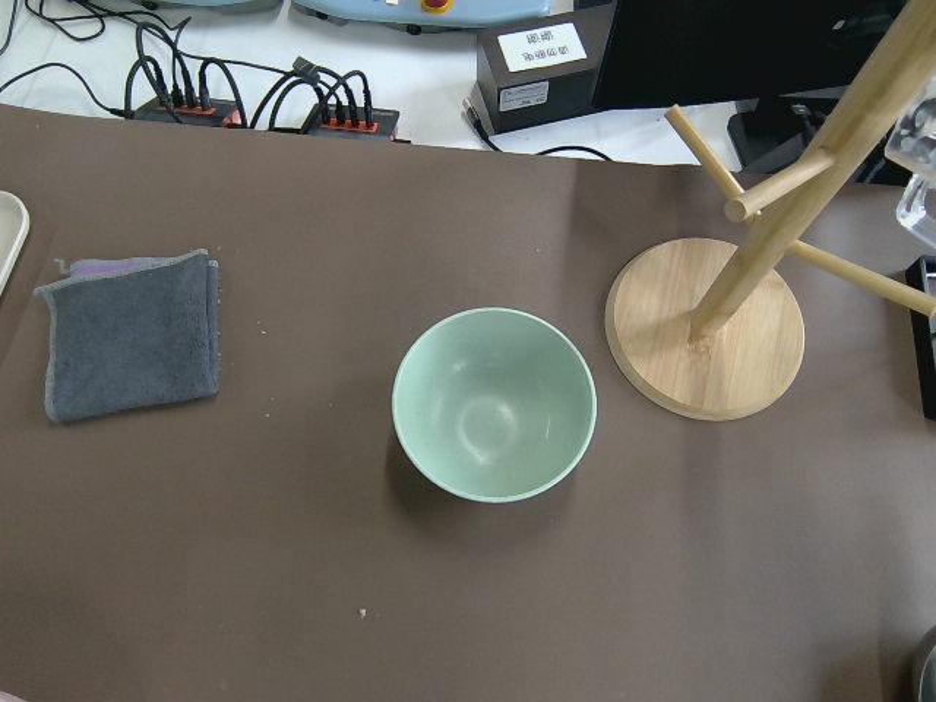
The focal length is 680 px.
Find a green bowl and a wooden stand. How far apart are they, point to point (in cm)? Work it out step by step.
Green bowl: pixel (495, 402), depth ≈ 48.9 cm
Wooden stand: pixel (704, 321), depth ≈ 49.0 cm
Offset in the image plane ≈ 16.3 cm
Depth offset = 49.0 - 48.9 = 0.1 cm
Distance = √(offset in the image plane² + depth offset²) = √(16.3² + 0.1²) = 16.3 cm
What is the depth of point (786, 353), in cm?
50.6
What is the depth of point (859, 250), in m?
0.550
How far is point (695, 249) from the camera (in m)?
0.539
